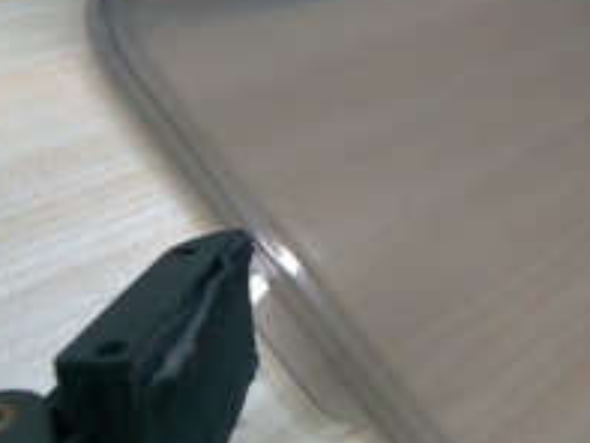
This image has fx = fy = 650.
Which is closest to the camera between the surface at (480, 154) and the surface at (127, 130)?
surface at (127, 130)
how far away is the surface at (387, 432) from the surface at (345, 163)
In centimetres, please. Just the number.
7.9
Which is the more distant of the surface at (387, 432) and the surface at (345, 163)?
surface at (345, 163)
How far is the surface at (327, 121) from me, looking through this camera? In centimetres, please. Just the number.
19.8
